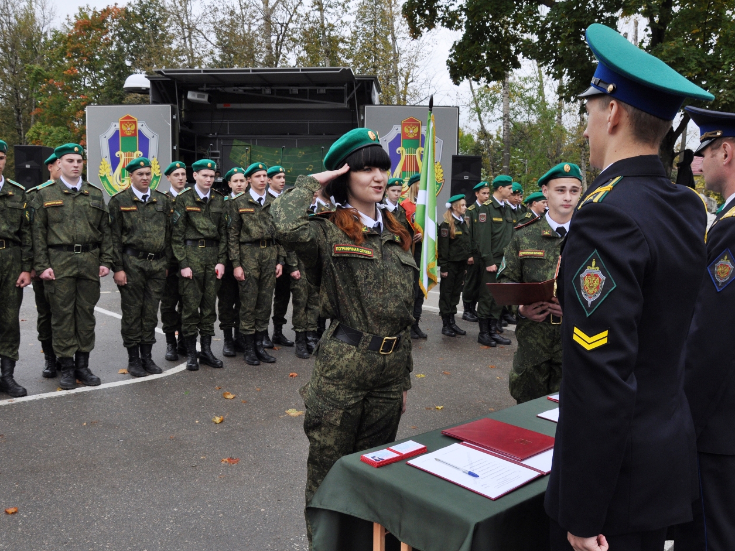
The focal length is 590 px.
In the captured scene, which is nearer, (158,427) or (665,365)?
(665,365)

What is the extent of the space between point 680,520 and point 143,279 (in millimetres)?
5806

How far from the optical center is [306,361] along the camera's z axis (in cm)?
695

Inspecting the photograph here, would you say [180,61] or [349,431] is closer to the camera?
[349,431]

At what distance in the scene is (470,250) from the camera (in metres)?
8.94

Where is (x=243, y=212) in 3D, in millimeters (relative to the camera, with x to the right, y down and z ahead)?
(-1448, -736, 6961)

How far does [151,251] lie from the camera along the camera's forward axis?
20.8 ft

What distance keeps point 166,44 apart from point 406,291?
29.9 metres

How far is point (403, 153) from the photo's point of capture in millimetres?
12694

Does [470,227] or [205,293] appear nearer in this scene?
[205,293]

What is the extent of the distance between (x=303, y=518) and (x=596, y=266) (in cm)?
258

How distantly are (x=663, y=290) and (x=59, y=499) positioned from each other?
3602 millimetres

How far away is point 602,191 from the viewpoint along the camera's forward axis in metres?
1.49

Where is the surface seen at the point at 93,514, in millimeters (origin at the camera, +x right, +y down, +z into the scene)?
(-1558, 1366, 3405)

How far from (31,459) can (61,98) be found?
116 ft

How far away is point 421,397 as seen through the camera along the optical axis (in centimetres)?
561

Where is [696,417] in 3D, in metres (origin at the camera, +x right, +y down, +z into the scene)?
(1.28, 0.55, 2.25)

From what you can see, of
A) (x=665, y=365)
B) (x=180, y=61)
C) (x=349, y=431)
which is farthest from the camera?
(x=180, y=61)

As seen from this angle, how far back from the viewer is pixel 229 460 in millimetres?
4162

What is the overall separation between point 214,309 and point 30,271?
1.89m

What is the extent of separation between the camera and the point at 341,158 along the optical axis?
106 inches

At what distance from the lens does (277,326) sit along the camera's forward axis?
7.77 metres

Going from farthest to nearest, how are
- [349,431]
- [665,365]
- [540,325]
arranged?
[540,325], [349,431], [665,365]
